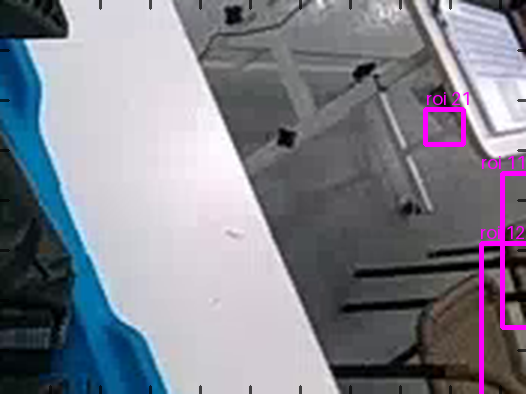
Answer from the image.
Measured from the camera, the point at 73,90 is thirty-four centimetres away.
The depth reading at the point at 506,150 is ninety-nine centimetres.
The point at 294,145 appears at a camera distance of one hundred twenty-four centimetres.
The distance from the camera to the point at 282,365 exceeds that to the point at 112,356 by sixteen centimetres.
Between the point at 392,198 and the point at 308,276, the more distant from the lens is the point at 392,198.
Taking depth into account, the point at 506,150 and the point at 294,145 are forty centimetres apart.
